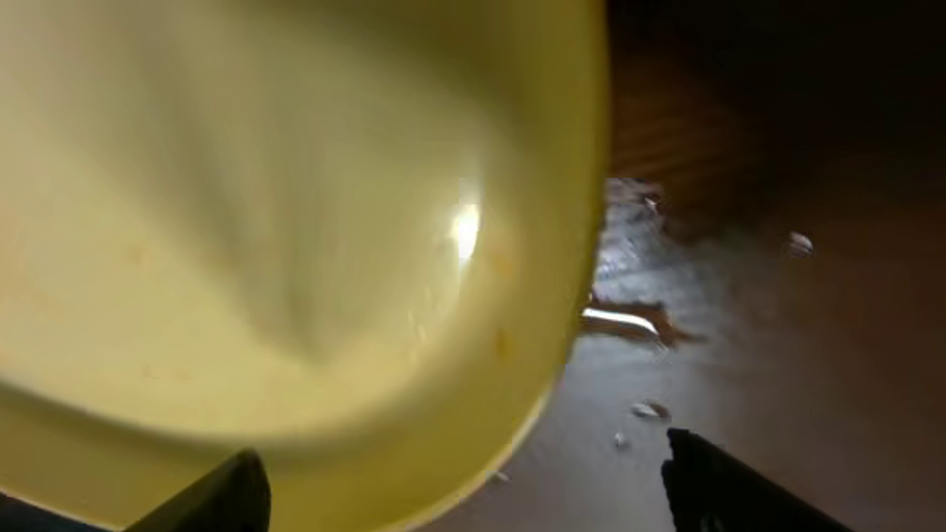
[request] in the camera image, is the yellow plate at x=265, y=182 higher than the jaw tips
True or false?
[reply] True.
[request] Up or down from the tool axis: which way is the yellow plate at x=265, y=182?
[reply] up
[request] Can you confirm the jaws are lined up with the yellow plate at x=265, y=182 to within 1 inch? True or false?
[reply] False.
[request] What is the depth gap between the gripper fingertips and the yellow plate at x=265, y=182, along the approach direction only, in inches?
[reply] 1.4
